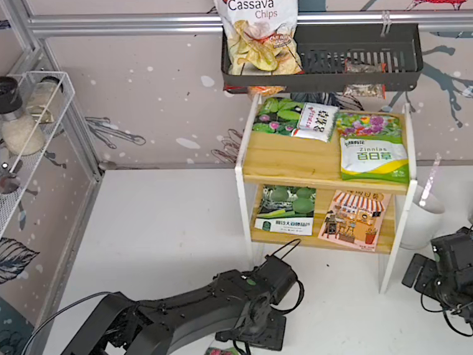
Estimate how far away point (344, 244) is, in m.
0.877
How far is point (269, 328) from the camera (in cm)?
83.1
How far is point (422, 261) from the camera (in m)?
0.863
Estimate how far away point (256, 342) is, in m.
0.816
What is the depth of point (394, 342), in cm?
91.6
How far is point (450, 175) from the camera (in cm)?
123.9
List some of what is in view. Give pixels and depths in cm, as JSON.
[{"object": "pink shop picture packet", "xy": [356, 218], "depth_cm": 91.2}, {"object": "white cup", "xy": [434, 204], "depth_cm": 102.8}, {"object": "dark green lower seed bag", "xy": [290, 210], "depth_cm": 93.0}, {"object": "pink straw spoon", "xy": [426, 192], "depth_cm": 103.5}, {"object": "wooden two-tier shelf", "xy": [318, 177], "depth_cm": 75.5}]
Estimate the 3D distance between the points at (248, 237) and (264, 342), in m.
0.200
